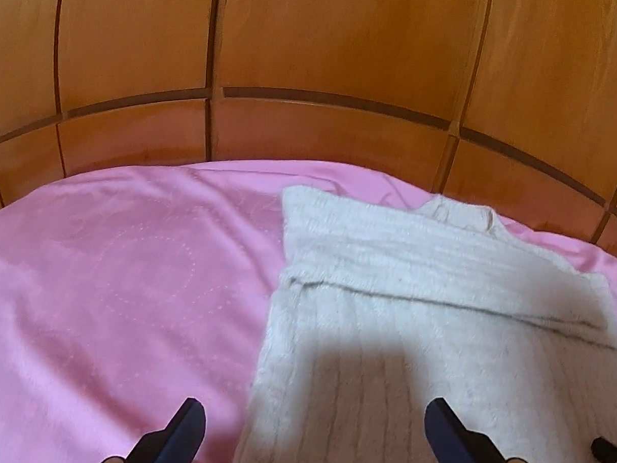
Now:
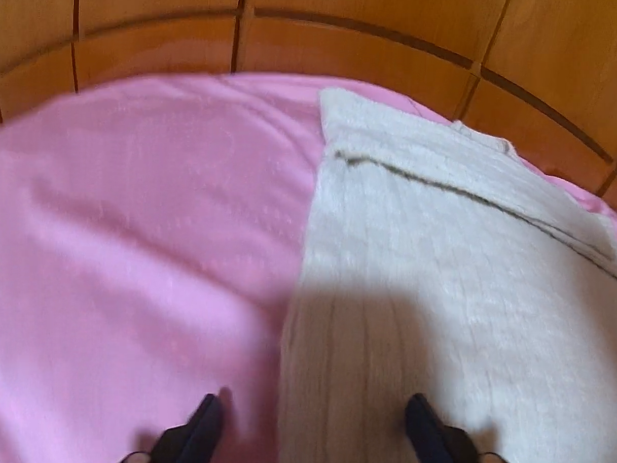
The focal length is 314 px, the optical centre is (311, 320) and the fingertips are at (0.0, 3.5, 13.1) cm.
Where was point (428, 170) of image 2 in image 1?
[390, 286]
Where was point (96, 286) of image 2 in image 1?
[68, 441]
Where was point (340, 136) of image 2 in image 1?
[296, 256]
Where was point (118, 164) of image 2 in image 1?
[86, 290]
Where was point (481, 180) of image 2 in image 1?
[451, 284]
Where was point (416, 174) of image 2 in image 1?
[377, 292]
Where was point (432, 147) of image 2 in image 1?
[397, 252]
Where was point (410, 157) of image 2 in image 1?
[369, 273]
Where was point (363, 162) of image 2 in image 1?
[320, 285]
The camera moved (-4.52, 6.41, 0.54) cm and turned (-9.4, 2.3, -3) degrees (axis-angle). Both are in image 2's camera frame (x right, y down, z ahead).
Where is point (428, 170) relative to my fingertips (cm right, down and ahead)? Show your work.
Match in image 1: (390, 286)
Lens distortion: too large to triangulate
Estimated depth ≈ 23.4 cm
Right of the camera ≈ 10.0 cm
Down from the camera ≈ -12.8 cm
Offset = (right, down, depth) − fingertips = (10.0, -12.8, 23.4) − (0.0, 3.5, 13.1) = (10.0, -16.3, 10.3) cm
Would closing now pinch that exact spot? no
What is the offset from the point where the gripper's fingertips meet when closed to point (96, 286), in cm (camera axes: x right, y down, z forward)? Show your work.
Match in image 1: (68, 441)
Lens distortion: too large to triangulate
Estimated depth ≈ 15.1 cm
Right of the camera ≈ -12.6 cm
Down from the camera ≈ -2.0 cm
Offset = (right, down, depth) − fingertips = (-12.6, -2.0, 15.1) − (0.0, 3.5, 13.1) = (-12.6, -5.5, 2.0) cm
Would closing now pinch that exact spot? no
